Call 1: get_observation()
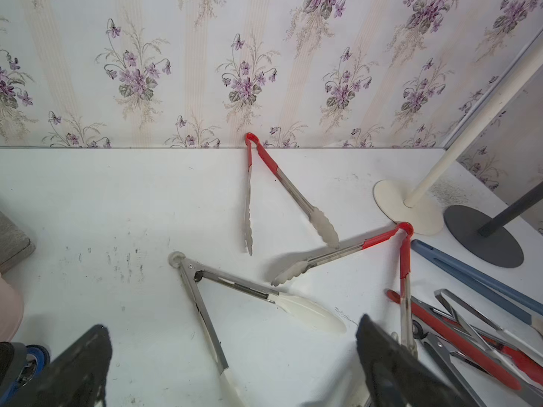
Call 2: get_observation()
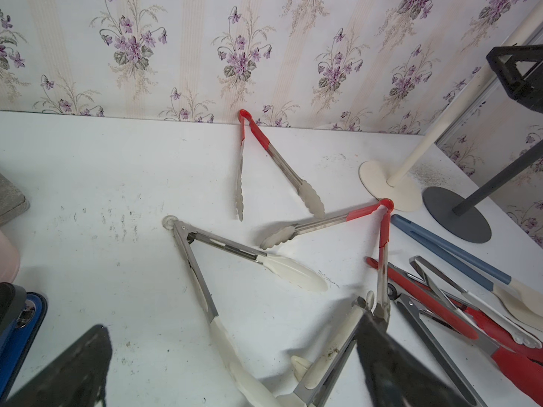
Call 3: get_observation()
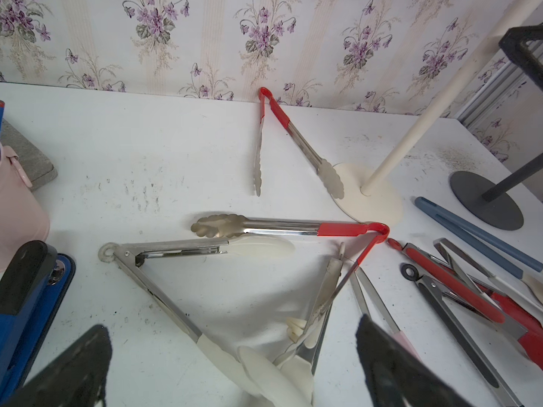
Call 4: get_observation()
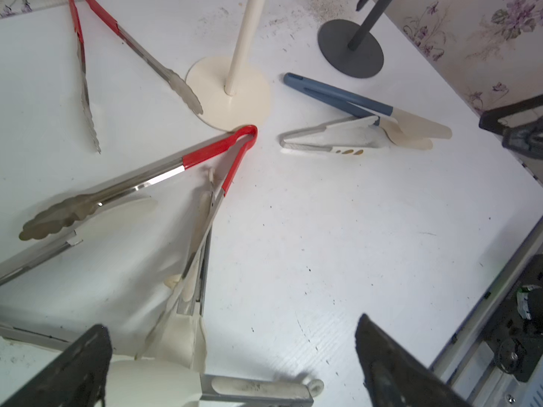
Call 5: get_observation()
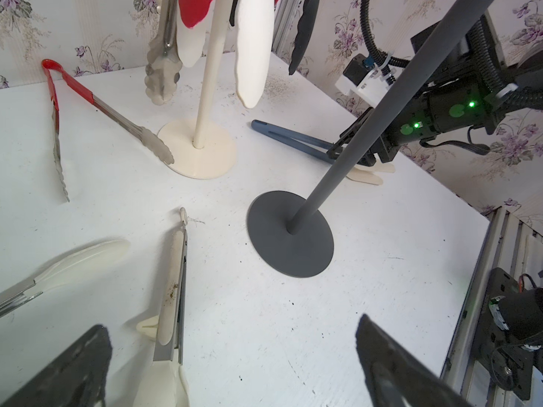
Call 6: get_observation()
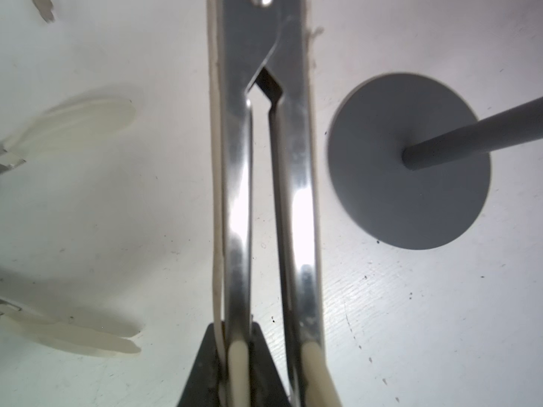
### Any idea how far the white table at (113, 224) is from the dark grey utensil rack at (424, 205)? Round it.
10 inches

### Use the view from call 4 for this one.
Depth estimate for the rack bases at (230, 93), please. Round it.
15 inches

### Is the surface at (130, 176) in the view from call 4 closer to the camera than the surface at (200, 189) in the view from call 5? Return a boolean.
true

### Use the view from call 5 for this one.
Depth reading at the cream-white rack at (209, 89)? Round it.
13 inches

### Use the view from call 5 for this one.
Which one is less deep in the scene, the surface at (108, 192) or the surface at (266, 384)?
the surface at (266, 384)

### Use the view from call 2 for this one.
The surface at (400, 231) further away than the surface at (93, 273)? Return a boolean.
true

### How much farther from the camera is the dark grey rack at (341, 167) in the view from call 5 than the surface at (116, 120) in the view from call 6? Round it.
4 inches

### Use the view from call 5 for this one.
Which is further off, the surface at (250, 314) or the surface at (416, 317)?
the surface at (416, 317)

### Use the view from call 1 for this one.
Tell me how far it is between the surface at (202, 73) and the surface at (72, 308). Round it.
16 inches

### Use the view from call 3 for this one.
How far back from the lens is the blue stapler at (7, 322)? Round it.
7 inches

